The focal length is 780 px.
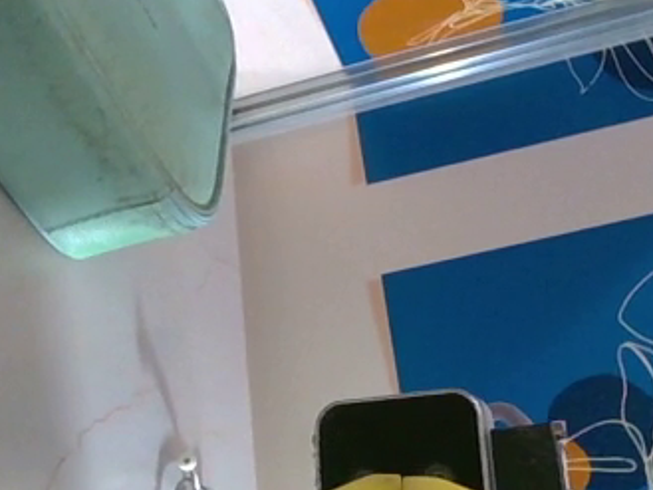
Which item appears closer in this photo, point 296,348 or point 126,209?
point 126,209

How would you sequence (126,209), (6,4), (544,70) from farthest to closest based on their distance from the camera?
1. (544,70)
2. (126,209)
3. (6,4)

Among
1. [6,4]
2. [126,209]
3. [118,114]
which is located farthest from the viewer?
[126,209]

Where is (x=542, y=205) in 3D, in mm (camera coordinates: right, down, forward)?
(231, -42, 816)

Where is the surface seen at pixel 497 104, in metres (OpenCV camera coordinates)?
(0.196, -0.161, 0.878)

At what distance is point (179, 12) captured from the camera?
1.721ft

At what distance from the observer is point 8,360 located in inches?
16.34

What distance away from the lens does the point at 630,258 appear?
768 mm

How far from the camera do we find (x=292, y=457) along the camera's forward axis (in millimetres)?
780

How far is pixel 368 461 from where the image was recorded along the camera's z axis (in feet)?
0.619

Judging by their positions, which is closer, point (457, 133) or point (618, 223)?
point (618, 223)

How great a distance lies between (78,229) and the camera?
1.515ft

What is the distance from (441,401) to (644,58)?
0.774 m

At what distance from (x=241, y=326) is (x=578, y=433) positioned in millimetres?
335

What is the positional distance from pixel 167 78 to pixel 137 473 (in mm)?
250

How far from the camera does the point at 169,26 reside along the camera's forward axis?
492 millimetres

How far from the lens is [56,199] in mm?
442

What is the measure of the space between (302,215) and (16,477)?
527mm

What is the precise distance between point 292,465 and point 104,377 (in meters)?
0.325

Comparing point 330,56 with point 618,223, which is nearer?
point 618,223

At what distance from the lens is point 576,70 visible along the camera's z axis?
86.5 centimetres

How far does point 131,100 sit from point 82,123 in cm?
3.0

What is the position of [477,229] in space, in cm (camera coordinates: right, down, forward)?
(16.2, -1.7, 82.7)
